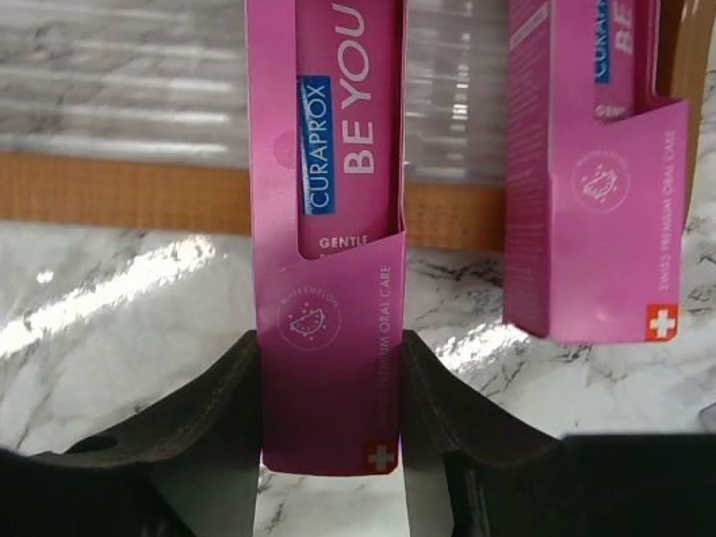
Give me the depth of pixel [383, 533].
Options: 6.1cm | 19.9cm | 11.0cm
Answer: 19.9cm
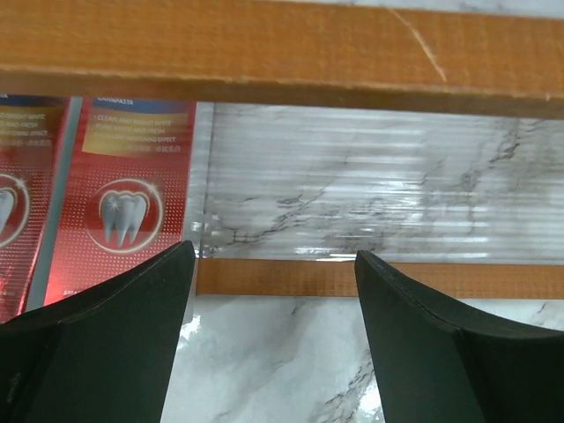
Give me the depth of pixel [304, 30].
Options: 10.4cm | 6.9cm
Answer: 6.9cm
